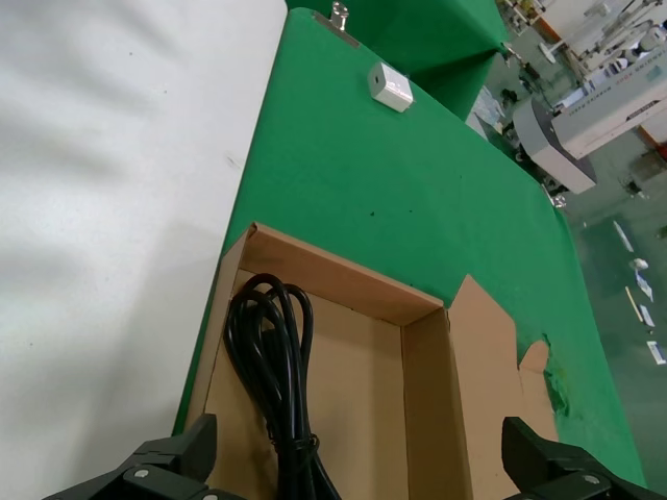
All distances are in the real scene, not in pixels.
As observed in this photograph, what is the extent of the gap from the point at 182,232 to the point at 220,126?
116mm

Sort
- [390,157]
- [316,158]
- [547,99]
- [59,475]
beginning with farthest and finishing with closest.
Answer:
[547,99], [390,157], [316,158], [59,475]

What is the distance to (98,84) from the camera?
29.5 cm

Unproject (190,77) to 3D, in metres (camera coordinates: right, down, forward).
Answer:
(-0.127, -0.152, 0.353)

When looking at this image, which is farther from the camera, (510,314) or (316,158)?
(510,314)

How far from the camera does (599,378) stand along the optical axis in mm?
559

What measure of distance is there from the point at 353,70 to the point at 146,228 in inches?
14.60

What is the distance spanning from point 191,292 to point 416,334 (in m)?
0.18

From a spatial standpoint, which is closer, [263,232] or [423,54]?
[263,232]

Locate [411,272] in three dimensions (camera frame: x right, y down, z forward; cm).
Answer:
(7.6, 2.0, 41.5)

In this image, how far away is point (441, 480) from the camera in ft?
0.89

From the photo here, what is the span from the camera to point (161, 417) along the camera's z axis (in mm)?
221

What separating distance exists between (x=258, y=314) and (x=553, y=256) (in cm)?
56.3

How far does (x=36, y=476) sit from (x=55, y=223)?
0.13 metres

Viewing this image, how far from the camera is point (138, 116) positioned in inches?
11.90

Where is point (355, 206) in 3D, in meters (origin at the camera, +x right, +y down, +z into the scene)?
(0.020, -0.046, 0.408)

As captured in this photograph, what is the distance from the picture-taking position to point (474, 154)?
2.112ft

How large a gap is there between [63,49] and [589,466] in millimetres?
380

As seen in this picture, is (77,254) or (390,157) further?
(390,157)

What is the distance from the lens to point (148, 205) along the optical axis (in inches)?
10.79

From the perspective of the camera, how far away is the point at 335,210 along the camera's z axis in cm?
38.7

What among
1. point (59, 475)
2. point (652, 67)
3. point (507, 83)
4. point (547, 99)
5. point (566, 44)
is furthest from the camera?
point (566, 44)

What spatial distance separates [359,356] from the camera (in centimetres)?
31.6
